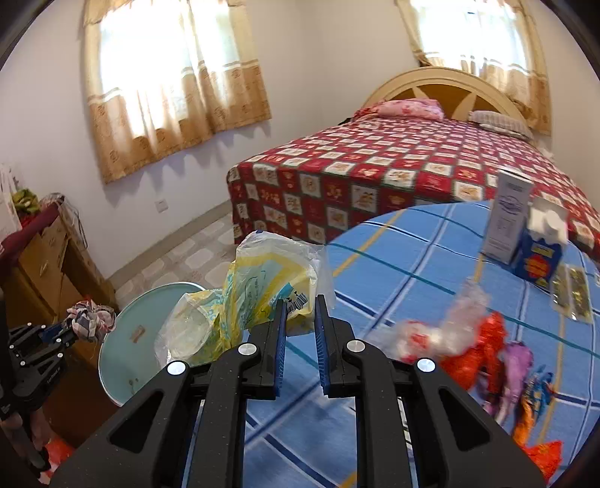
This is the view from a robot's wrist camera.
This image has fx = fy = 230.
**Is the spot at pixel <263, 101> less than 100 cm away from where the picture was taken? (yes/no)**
no

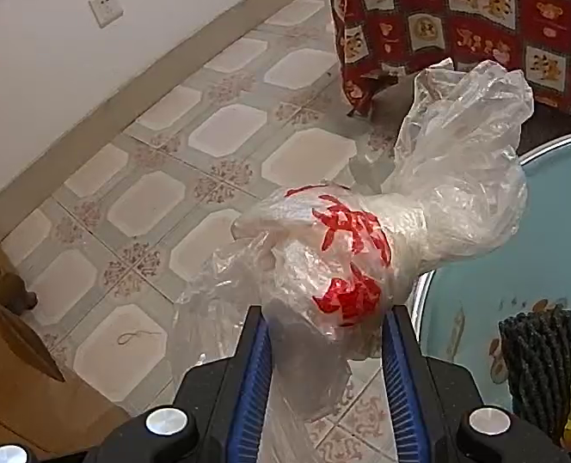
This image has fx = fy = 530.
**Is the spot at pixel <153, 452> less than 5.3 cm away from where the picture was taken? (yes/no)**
no

